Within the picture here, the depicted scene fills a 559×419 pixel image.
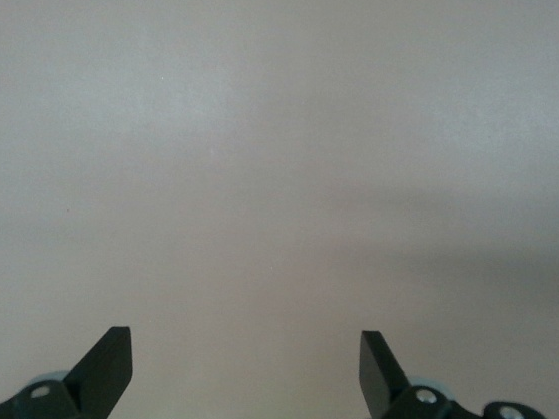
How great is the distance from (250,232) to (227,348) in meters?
0.206

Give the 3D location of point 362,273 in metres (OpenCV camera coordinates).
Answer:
(0.132, 0.102, 0.628)

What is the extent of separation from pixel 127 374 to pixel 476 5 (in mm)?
643

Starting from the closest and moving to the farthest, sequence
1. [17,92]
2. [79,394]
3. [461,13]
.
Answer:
1. [79,394]
2. [461,13]
3. [17,92]

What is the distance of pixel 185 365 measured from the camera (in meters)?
0.665

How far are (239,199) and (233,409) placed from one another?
36.8 centimetres

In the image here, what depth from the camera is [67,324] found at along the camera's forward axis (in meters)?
0.662

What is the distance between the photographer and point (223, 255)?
2.074 feet

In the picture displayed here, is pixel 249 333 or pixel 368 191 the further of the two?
pixel 249 333

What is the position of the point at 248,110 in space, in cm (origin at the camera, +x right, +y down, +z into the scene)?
(-4.7, -15.2, 59.5)

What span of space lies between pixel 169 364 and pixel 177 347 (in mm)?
36

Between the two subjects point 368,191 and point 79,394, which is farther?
point 368,191

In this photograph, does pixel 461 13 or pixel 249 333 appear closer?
pixel 461 13

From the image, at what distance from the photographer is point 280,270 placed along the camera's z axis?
2.075ft

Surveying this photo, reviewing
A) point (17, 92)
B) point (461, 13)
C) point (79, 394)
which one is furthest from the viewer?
point (17, 92)

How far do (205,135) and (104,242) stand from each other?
0.806 ft

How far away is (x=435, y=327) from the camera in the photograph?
63.6 cm

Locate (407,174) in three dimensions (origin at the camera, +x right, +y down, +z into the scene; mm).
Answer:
(196, -53, 601)

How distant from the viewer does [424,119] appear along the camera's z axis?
0.587 meters

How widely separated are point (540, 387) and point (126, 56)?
2.786 feet

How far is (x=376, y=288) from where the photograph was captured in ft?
2.068

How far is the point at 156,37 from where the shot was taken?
0.583m

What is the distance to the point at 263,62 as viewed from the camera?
58.3 cm
